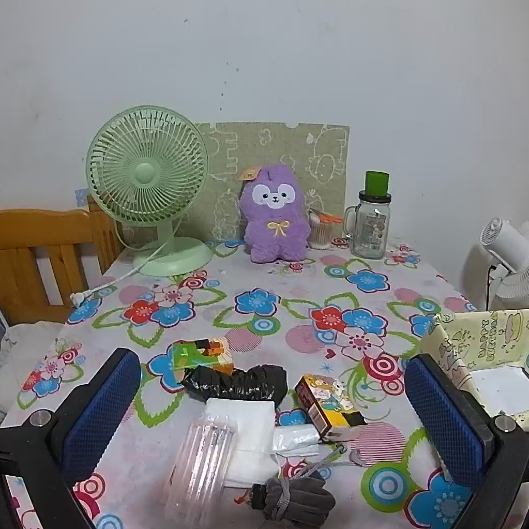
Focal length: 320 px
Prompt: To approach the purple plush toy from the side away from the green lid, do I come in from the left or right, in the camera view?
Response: left

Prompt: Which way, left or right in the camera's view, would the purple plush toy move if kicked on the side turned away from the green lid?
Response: right

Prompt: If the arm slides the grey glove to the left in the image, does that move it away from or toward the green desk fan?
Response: toward

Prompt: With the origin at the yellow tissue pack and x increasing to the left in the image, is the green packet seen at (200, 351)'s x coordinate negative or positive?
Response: positive

